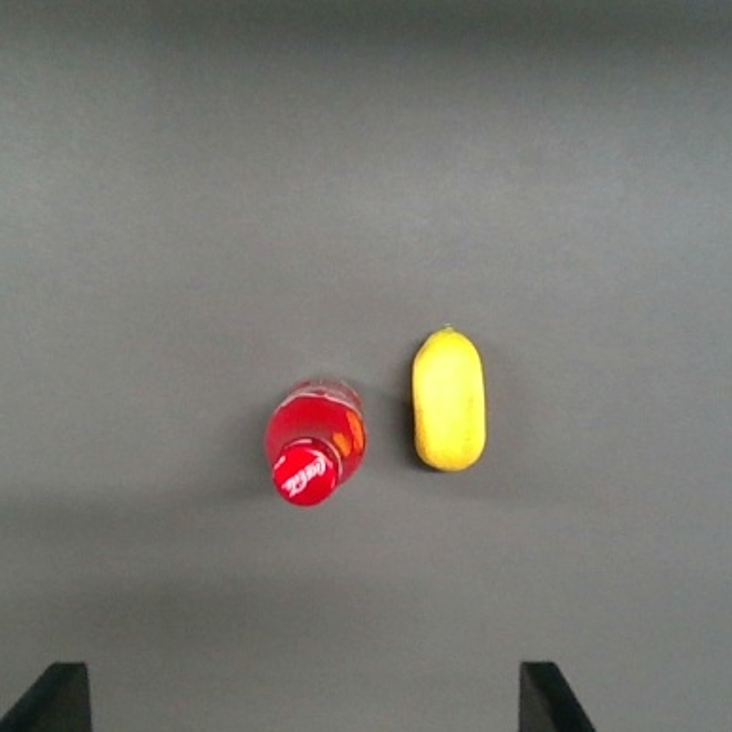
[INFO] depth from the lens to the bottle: 31.7 centimeters
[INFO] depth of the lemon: 43.8 centimeters
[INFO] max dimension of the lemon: 8.8 centimeters
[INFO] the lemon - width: 4.3 centimeters
